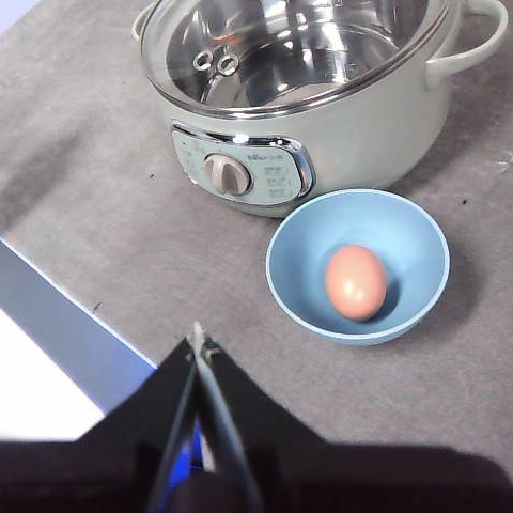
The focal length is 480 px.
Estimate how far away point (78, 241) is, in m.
0.499
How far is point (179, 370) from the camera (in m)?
0.107
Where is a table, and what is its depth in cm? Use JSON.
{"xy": [95, 204], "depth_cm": 52.0}
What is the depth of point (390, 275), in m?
0.364
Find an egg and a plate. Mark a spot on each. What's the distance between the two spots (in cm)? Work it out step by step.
Egg: at (356, 280), depth: about 34.3 cm
Plate: at (297, 282), depth: about 37.1 cm
Gap in the image plane: about 3.6 cm
Depth gap = 37.1 - 34.3 = 2.8 cm
Distance = sqrt(gap in the image plane^2 + depth gap^2) = sqrt(3.6^2 + 2.8^2) = 4.6 cm
